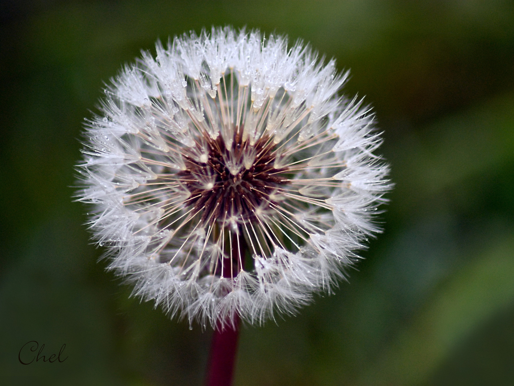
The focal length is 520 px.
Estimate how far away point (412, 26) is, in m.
0.107
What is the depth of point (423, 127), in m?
0.106
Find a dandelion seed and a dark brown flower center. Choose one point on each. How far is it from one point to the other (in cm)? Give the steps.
Dandelion seed: pixel (232, 176), depth ≈ 7.3 cm
Dark brown flower center: pixel (230, 183), depth ≈ 7.3 cm
Offset in the image plane ≈ 0.1 cm
Depth offset = 7.3 − 7.3 = 0.0 cm
Distance = √(offset in the image plane² + depth offset²) = √(0.1² + 0.0²) = 0.1 cm
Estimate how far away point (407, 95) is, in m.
0.107
